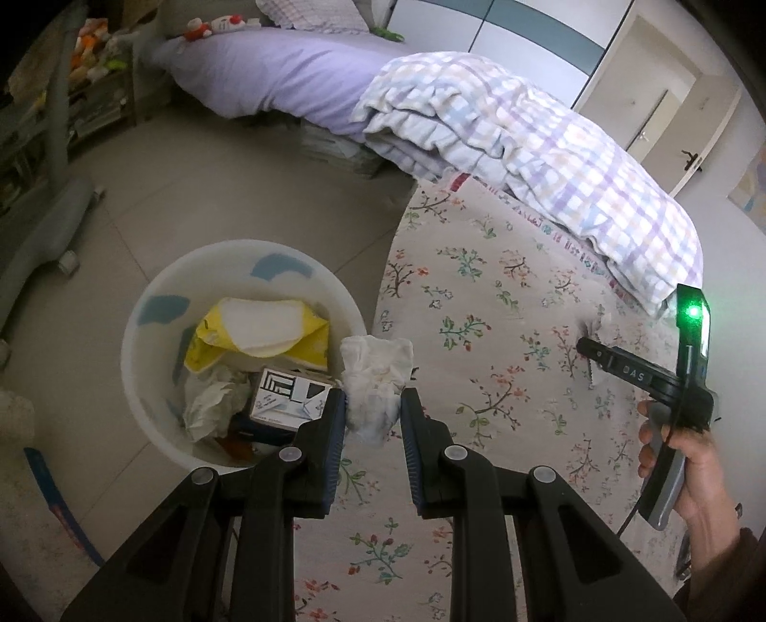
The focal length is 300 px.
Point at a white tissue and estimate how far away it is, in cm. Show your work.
Position in the image: (376, 374)
Edges: (377, 338), (377, 445)
Size in the image = 445 − 338 = 107 px
True size ≈ 4.3 cm
Depth = focal length × true size / size in the image = 300 × 4.3 / 107 = 12.1 cm
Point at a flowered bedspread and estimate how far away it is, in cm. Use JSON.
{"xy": [490, 290], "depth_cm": 26.5}
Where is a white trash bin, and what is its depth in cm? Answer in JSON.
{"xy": [238, 268], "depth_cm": 23.9}
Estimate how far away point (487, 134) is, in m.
0.350
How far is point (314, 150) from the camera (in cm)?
80.2
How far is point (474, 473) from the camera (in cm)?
6.1
